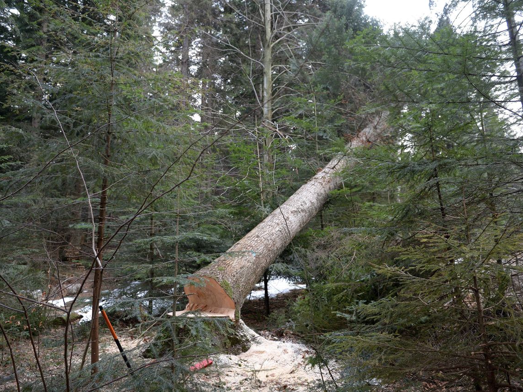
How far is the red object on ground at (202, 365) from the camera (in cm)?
331.6
